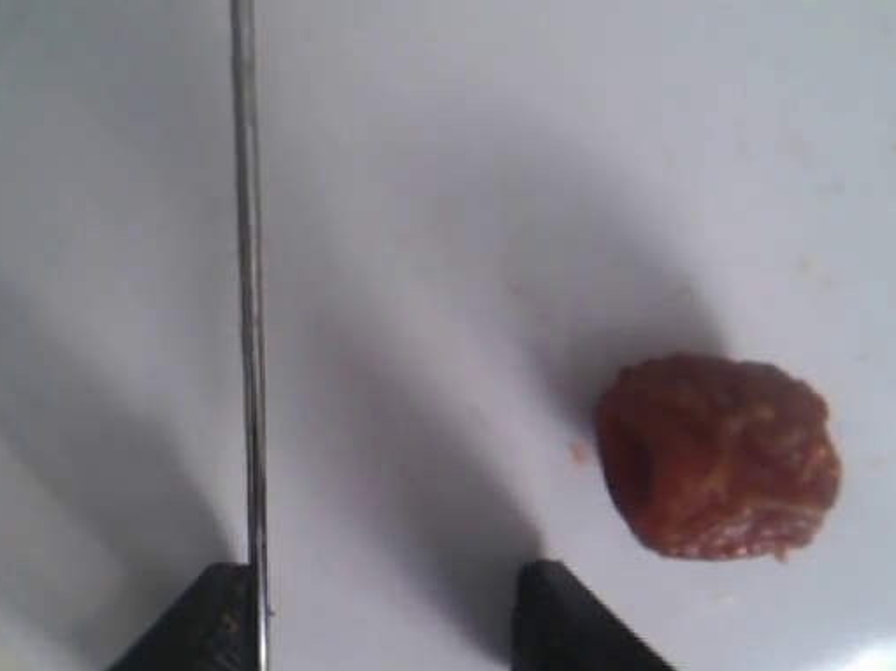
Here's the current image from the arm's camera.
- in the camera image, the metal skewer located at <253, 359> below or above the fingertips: above
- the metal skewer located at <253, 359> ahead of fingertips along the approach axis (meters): 0.009
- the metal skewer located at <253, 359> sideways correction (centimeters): left: 1.8
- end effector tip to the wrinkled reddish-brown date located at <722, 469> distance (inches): 2.0
